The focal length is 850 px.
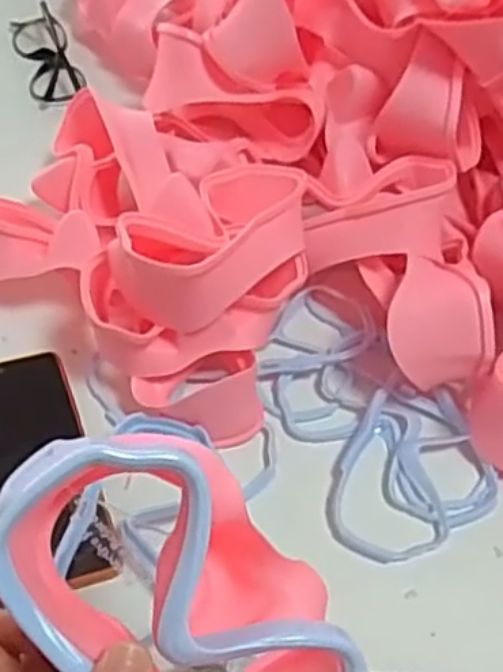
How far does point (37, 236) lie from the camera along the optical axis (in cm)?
57.9

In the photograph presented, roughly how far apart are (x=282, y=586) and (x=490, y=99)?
437 mm

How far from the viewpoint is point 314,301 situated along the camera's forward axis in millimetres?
627

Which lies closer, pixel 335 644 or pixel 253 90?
pixel 335 644

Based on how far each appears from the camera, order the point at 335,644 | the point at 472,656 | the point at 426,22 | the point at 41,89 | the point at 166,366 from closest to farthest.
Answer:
1. the point at 335,644
2. the point at 472,656
3. the point at 166,366
4. the point at 426,22
5. the point at 41,89

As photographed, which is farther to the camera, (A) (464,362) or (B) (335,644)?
(A) (464,362)

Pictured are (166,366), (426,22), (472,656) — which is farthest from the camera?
(426,22)

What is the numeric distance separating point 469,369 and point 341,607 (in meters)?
0.166

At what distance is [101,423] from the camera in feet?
1.780

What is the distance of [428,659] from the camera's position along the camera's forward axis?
18.52 inches

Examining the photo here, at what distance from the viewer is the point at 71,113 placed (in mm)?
651

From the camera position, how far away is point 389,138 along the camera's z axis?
633 mm

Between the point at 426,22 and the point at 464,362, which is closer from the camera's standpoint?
the point at 464,362

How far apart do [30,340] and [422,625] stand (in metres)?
0.316

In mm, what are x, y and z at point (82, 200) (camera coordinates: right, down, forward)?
(-122, -97, 617)

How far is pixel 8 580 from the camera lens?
0.256 metres

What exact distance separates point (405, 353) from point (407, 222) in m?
0.094

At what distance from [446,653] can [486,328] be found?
192 mm

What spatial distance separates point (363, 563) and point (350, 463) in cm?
6.7

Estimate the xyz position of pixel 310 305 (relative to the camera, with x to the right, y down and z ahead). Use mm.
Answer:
(42, -21, 626)

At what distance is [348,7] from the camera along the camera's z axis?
2.108ft

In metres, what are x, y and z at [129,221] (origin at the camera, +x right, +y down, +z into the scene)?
(-0.072, -0.067, 0.504)

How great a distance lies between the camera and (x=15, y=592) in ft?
0.845
